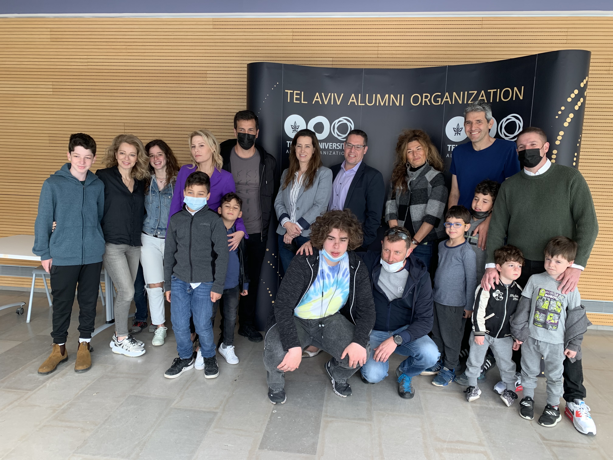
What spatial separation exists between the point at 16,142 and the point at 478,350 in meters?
5.57

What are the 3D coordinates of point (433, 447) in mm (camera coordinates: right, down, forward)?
(744, 1276, 2273)

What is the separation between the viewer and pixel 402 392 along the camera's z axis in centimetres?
279

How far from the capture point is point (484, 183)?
2.99m

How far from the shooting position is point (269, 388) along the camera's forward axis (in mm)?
2758

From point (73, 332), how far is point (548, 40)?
220 inches

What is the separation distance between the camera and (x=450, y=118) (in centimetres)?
359

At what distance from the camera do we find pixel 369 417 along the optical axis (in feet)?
8.34

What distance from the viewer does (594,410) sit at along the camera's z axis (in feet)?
8.92

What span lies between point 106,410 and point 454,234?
106 inches

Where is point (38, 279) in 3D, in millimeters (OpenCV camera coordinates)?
(-3431, 640, 4965)

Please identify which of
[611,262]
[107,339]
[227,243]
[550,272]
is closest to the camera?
[550,272]

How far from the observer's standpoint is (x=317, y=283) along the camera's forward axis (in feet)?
8.98

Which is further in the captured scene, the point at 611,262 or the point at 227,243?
the point at 611,262

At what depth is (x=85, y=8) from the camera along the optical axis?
4496 millimetres

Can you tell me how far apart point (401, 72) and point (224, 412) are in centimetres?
326

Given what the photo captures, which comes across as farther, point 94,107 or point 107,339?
point 94,107

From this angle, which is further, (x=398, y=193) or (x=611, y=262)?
(x=611, y=262)

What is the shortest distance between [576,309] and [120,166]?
3531mm

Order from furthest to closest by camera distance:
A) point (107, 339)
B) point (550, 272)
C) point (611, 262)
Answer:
point (611, 262), point (107, 339), point (550, 272)

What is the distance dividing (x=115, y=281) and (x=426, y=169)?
2.79 m

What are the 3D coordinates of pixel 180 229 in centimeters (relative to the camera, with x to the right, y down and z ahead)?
(-94, 0, 289)

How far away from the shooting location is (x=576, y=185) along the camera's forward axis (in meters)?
2.60
